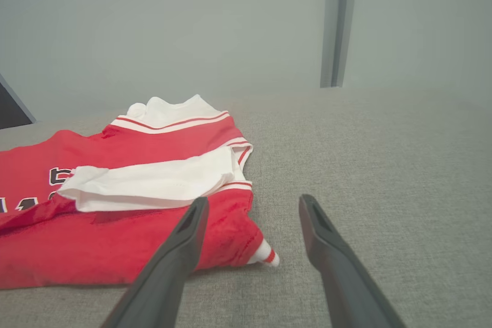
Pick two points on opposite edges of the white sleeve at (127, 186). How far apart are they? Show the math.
True size ~ 13.4 cm
Opposite edges: (62, 195), (240, 171)
Apparent size = sqrt((240 - 62)**2 + (195 - 171)**2) = 180 px
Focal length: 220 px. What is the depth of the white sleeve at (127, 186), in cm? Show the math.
Distance = focal length * true size / apparent size = 220 * 13.4 / 180 = 16.4 cm
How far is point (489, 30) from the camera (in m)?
0.522
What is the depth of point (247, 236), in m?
0.128
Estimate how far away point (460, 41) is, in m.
0.546
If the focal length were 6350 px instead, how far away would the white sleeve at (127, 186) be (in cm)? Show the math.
Distance = focal length * true size / apparent size = 6350 * 13.4 / 180 = 472.7 cm
